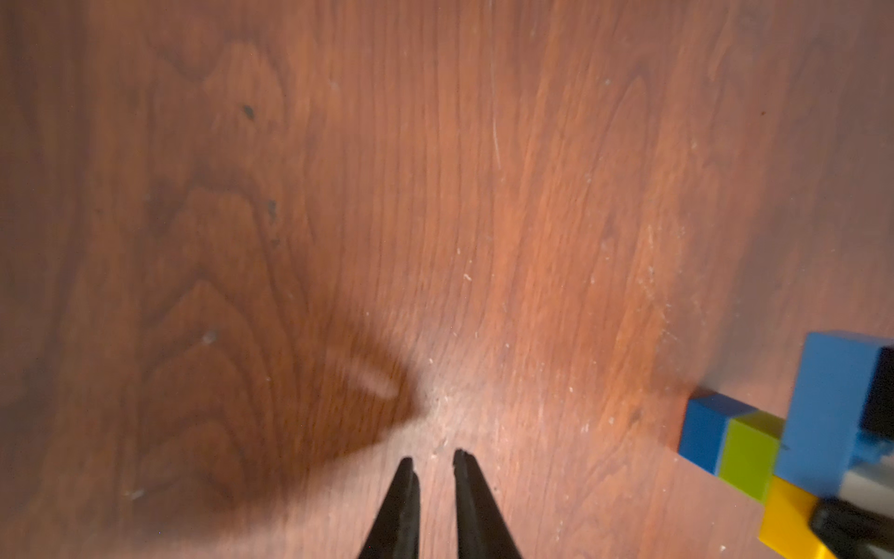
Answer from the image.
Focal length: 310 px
A curtain is lowered over the photo from its top edge. Which of the lime green brick at (755, 429) or the yellow brick at (787, 534) gets covered first?
the lime green brick
To tow the yellow brick at (787, 534) further from the centre of the photo, which side of it should the rope be tied to, right or left?
right
Which border of the image, left or right, is farther from the yellow brick at (787, 534)?
left
